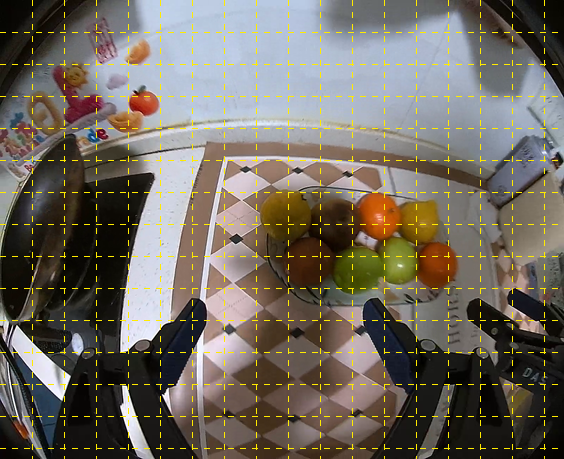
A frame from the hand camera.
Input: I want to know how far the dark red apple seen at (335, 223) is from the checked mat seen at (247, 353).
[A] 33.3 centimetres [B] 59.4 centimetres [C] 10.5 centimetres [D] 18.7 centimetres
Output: [D] 18.7 centimetres
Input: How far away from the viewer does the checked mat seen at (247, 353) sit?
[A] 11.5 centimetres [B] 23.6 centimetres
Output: [B] 23.6 centimetres
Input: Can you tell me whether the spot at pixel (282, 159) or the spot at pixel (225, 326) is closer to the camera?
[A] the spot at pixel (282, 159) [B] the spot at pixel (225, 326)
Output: [B] the spot at pixel (225, 326)
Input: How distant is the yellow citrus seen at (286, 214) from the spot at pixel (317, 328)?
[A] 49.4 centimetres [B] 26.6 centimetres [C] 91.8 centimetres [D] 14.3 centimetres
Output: [D] 14.3 centimetres
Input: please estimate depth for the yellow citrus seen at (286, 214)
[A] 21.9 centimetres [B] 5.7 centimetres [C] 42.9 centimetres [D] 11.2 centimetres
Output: [A] 21.9 centimetres
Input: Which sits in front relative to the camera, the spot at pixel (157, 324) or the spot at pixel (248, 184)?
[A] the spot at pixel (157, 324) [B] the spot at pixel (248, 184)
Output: [A] the spot at pixel (157, 324)
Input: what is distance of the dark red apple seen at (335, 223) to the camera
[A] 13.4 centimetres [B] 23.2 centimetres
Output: [B] 23.2 centimetres
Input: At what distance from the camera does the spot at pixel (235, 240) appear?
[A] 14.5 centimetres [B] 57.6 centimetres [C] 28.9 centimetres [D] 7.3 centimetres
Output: [C] 28.9 centimetres
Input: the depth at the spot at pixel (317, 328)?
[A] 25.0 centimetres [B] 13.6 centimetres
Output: [A] 25.0 centimetres
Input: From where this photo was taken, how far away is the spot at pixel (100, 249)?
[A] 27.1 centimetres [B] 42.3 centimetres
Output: [A] 27.1 centimetres
